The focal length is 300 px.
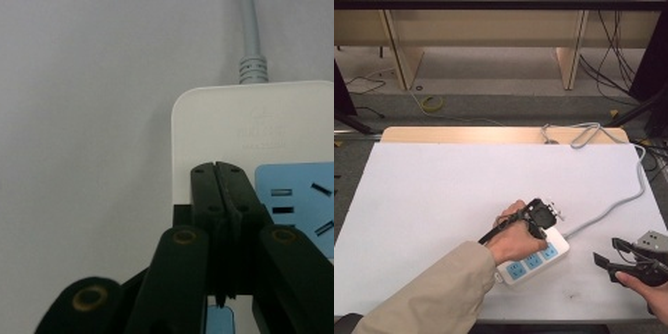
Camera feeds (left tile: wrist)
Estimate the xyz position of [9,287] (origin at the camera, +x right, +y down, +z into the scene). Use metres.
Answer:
(-0.079, 0.060, 0.157)

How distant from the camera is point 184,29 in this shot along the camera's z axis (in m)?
0.162

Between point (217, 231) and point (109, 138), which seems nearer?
point (217, 231)

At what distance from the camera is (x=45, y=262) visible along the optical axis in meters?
0.155

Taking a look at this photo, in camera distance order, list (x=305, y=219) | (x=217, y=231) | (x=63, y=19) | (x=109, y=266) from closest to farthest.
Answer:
(x=217, y=231)
(x=305, y=219)
(x=109, y=266)
(x=63, y=19)

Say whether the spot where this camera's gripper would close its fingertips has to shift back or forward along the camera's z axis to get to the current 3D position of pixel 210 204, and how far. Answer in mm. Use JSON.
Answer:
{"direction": "back", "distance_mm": 35}

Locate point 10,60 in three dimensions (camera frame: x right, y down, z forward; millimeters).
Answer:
(-89, -61, 179)

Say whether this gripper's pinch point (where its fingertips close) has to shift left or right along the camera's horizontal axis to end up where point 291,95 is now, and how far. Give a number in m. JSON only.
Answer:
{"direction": "right", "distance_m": 0.031}

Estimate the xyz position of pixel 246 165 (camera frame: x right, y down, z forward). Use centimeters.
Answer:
(3.1, -0.1, 11.5)

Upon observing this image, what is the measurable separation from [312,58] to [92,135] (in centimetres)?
11.9

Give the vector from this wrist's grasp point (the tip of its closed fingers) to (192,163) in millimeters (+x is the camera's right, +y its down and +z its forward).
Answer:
(-8, -9, 8)

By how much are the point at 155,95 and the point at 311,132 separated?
0.265 ft

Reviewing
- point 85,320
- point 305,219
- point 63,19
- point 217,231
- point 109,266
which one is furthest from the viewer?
point 63,19

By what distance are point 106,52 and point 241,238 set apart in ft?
0.447

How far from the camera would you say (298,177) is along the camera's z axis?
110 mm

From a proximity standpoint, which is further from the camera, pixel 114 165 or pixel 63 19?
pixel 63 19

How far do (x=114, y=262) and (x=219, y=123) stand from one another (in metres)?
0.084

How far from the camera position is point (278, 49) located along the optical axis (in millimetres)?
150

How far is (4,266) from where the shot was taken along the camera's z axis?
0.521 feet

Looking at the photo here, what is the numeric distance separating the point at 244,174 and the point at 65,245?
0.103 meters

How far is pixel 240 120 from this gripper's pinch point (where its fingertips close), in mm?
29

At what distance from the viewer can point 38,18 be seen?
0.181 metres

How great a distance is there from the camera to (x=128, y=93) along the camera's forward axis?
0.162 m

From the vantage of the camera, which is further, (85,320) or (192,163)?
(192,163)

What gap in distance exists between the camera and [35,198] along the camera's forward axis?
0.162 meters

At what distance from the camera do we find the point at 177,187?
0.121 metres

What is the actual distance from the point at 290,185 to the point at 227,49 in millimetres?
83
